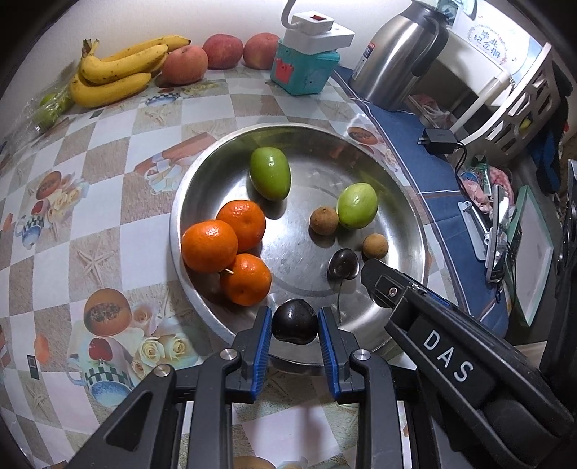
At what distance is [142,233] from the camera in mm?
158

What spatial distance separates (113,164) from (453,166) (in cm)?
59.0

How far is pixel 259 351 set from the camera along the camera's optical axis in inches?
3.11

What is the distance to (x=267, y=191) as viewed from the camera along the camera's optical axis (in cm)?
17.9

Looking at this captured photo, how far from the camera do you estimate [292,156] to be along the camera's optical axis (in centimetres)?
21.9

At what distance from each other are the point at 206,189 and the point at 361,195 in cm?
13.6

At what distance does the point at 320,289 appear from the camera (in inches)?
7.31

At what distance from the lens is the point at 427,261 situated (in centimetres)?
19.0

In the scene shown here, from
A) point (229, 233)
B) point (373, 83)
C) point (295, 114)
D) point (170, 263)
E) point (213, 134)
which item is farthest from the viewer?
point (373, 83)

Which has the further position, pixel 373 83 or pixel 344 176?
pixel 373 83

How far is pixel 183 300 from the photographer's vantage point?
15.2 cm

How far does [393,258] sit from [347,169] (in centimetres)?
11.1

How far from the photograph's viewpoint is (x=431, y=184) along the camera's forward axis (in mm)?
295

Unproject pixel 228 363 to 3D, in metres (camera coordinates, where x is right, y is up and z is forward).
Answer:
(-0.022, -0.039, 0.069)

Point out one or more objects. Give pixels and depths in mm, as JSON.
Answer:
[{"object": "dark plum", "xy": [294, 320], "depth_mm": 110}]

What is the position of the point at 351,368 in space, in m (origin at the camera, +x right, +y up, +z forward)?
(0.021, -0.041, 0.070)

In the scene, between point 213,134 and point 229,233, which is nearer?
point 229,233

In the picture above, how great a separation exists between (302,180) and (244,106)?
0.139 meters
